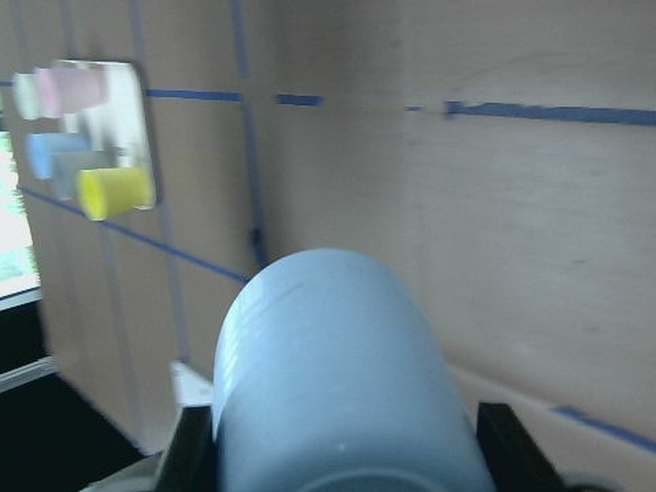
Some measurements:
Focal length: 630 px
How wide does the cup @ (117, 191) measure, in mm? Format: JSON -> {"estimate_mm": 64}
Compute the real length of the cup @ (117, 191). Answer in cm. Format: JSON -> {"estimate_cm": 11.0}
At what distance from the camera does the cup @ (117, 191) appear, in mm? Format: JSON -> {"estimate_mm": 918}
